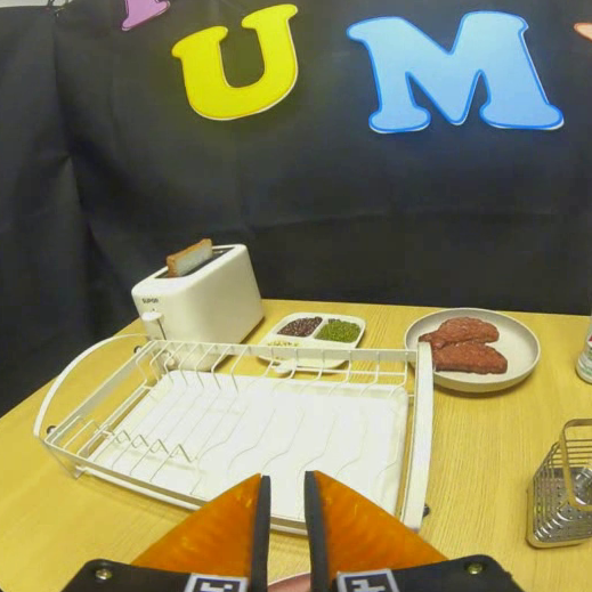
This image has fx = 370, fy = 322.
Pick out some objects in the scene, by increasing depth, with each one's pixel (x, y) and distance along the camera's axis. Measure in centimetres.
1. white dish rack: [179, 423]; 45.7 cm
2. brown meat piece: [469, 357]; 46.1 cm
3. white divided plate: [516, 342]; 49.0 cm
4. brown meat piece: [462, 329]; 52.4 cm
5. white toaster: [220, 300]; 58.5 cm
6. bread slice: [187, 260]; 59.0 cm
7. yellow letter U: [209, 92]; 62.0 cm

